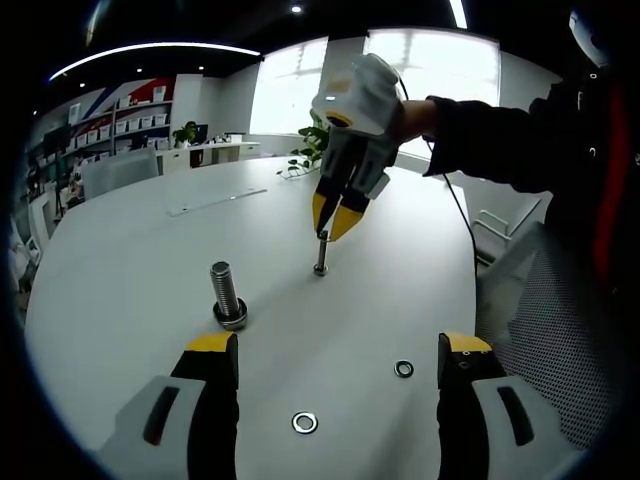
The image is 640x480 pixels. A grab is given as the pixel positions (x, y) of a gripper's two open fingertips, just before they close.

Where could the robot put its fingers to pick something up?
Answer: [[205, 301], [246, 292]]

